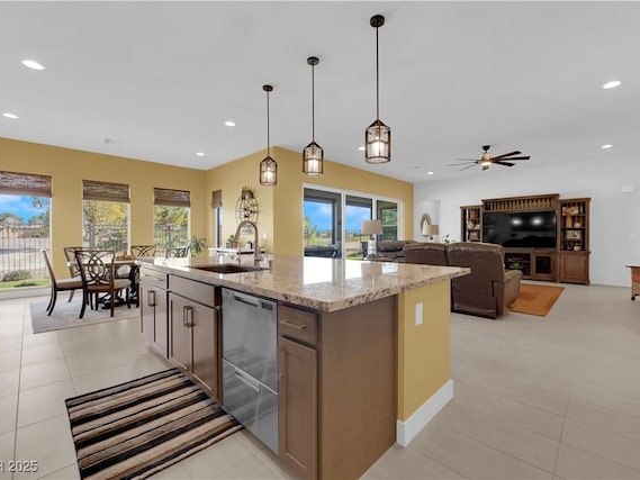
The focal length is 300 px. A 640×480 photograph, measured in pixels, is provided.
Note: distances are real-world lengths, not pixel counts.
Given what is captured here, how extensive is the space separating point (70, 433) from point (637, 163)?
9.73 meters

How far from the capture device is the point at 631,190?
6.19 m

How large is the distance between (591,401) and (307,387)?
213 cm

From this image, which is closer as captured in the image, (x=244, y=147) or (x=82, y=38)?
(x=82, y=38)

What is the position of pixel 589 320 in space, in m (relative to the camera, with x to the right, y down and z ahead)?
(3.61, 1.08, 3.87)

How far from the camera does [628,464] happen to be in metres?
1.47

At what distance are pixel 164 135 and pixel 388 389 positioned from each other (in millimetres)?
5409

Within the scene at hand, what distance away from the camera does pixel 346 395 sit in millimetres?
1407

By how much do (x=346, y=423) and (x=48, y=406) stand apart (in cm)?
217

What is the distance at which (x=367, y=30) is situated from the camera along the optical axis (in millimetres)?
2486

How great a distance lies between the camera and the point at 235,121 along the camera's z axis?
462 centimetres

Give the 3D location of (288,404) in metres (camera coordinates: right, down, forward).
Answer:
(-0.15, 0.78, 1.45)

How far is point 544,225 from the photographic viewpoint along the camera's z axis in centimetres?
712

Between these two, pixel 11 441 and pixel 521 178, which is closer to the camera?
pixel 11 441

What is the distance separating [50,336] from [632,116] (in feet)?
26.7

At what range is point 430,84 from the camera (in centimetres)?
337

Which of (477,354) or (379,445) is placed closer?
(379,445)

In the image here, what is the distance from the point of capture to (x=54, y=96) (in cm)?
387

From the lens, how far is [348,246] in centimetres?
773

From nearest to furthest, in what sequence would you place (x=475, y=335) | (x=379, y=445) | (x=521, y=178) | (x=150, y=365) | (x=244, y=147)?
(x=379, y=445) → (x=150, y=365) → (x=475, y=335) → (x=244, y=147) → (x=521, y=178)

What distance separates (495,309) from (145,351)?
422cm

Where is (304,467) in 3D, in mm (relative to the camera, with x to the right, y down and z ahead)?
(-68, 1027, 1371)

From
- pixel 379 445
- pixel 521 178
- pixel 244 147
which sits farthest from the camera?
pixel 521 178
